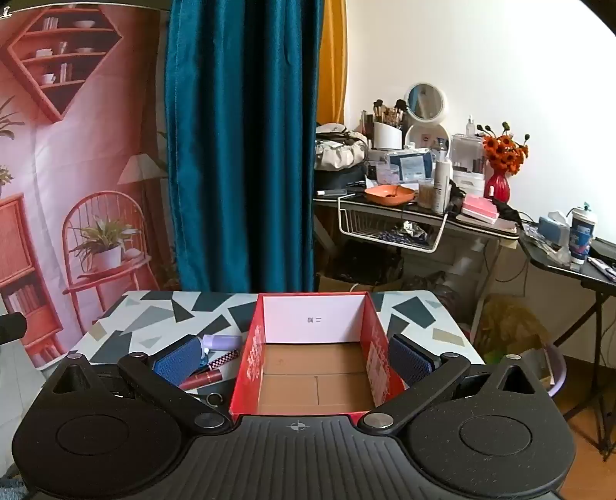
Q1. Where in the image do you see the open red box, and how far from the camera (in cm)?
A1. (250,358), 45.0 cm

Q2. Tell me the distance between the camera and the cluttered dressing table @ (424,208). Answer in cm. Just the number.
A2. 80.4

